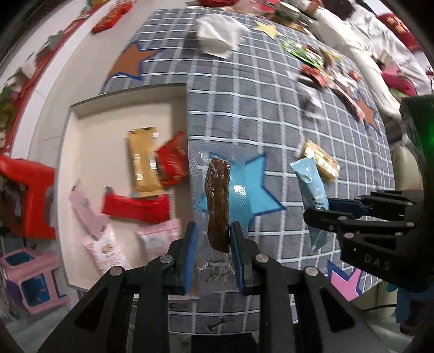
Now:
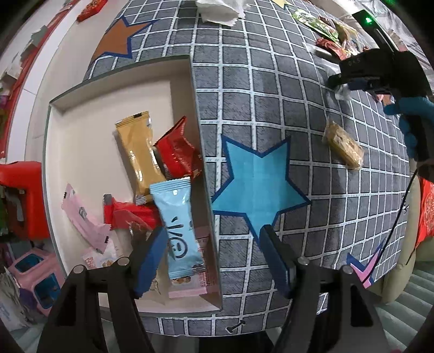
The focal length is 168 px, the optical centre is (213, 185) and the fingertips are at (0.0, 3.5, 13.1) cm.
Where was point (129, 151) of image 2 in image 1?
[134, 155]
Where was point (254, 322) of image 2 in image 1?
[235, 323]
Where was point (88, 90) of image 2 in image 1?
[104, 102]
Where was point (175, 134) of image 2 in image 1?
[172, 144]
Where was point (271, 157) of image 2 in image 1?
[248, 168]
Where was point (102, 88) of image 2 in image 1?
[117, 102]
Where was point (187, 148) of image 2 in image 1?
[179, 156]
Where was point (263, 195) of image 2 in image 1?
[240, 199]
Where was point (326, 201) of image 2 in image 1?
[300, 208]
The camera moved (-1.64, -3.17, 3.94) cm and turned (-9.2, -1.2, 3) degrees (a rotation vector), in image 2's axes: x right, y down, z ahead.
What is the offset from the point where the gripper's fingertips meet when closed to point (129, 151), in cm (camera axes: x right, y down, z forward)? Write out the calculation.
Same point in image 1: (134, 155)
Lens distortion: noticeable, but triangulation still works here
With the camera's turn undone = (134, 155) rotated by (9.2, 1.2, -3) degrees = (133, 131)
Disparity in y = 131 − 151 = -20 px
Pixels from centre = 131 − 185 = -54 px
Depth = (focal length × move down − pixels from centre × move ahead) ÷ disparity = (168 × (-3.17) − (-54) × 3.94) ÷ (-20) = (-532.56 − (-212.76)) ÷ (-20) = -319.8 ÷ (-20) = 16.0 cm
Right of the camera ≈ -9.0 cm
Down from the camera ≈ -3.5 cm
Offset = (right, down, depth) − fingertips = (-9.0, -3.5, 16.0) − (0.0, 3.5, 13.1) = (-9.0, -7.0, 2.9) cm
Between the fingers? no
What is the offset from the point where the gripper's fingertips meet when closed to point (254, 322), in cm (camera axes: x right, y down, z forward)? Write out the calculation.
Same point in image 1: (235, 323)
Lens distortion: too large to triangulate
Estimated depth ≈ 19.1 cm
Right of the camera ≈ 6.4 cm
Down from the camera ≈ 21.6 cm
Offset = (right, down, depth) − fingertips = (6.4, 21.6, 19.1) − (0.0, 3.5, 13.1) = (6.4, 18.1, 6.0) cm
Between the fingers? no
